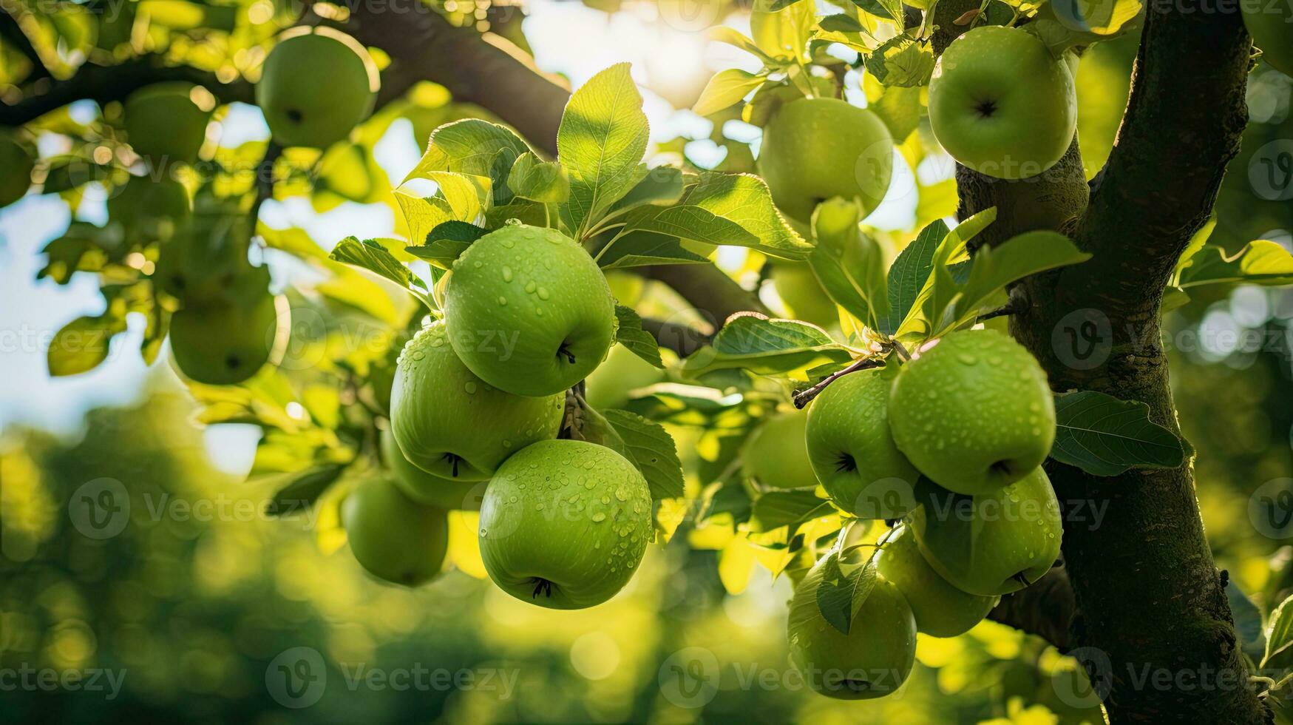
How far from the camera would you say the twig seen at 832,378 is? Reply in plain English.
It's 0.535 meters away.
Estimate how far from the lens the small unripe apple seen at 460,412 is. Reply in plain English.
That's 0.513 meters.
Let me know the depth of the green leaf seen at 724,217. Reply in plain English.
The depth is 0.535 meters.
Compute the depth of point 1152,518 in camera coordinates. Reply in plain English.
0.593 meters from the camera.
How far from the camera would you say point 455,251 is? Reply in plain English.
0.504 meters, roughly.
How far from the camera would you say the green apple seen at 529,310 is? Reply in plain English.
Roughly 0.478 meters from the viewpoint.
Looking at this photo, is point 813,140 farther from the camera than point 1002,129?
Yes.
